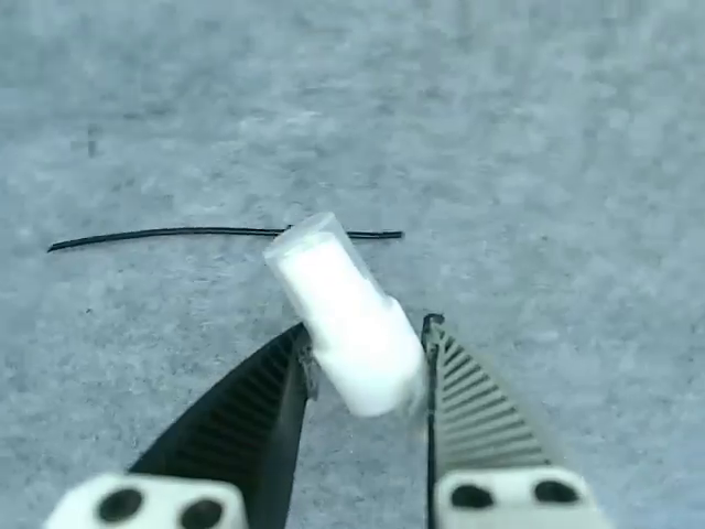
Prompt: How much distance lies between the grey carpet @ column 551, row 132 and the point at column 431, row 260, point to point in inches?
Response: Between the grey carpet @ column 551, row 132 and the point at column 431, row 260, the distance is 2.0 in.

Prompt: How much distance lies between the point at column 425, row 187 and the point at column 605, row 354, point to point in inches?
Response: Between the point at column 425, row 187 and the point at column 605, row 354, the distance is 4.0 in.

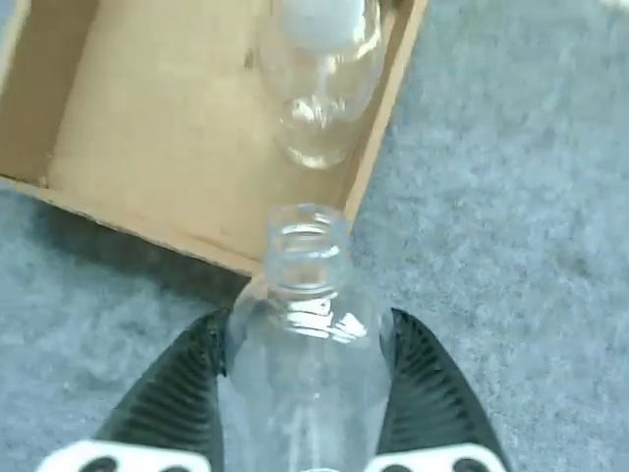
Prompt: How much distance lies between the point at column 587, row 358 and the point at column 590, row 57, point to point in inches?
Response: Between the point at column 587, row 358 and the point at column 590, row 57, the distance is 6.0 in.

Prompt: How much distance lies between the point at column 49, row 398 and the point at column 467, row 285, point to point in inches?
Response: Between the point at column 49, row 398 and the point at column 467, row 285, the distance is 8.4 in.

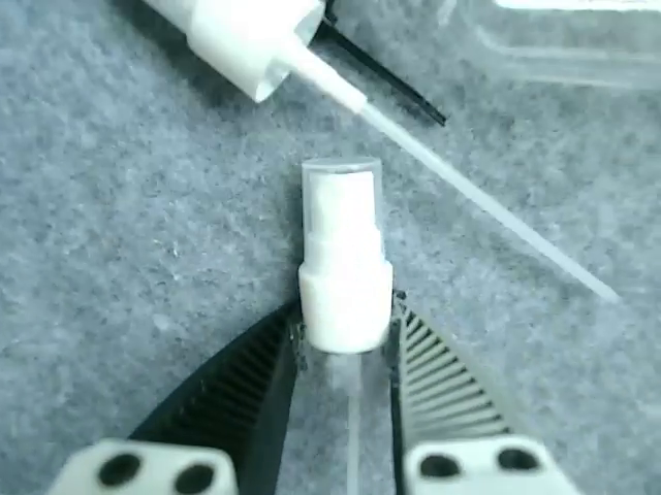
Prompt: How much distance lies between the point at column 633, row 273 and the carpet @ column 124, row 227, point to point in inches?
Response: Between the point at column 633, row 273 and the carpet @ column 124, row 227, the distance is 5.1 in.

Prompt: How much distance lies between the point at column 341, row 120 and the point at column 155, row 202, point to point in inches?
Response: Between the point at column 341, row 120 and the point at column 155, row 202, the distance is 1.9 in.

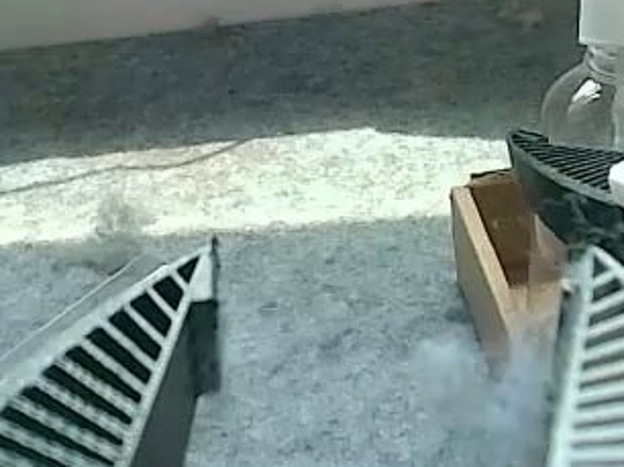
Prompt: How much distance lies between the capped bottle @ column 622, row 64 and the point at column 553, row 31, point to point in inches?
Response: Between the capped bottle @ column 622, row 64 and the point at column 553, row 31, the distance is 8.8 in.

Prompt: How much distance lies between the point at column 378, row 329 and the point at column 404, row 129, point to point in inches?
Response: Between the point at column 378, row 329 and the point at column 404, row 129, the distance is 4.5 in.

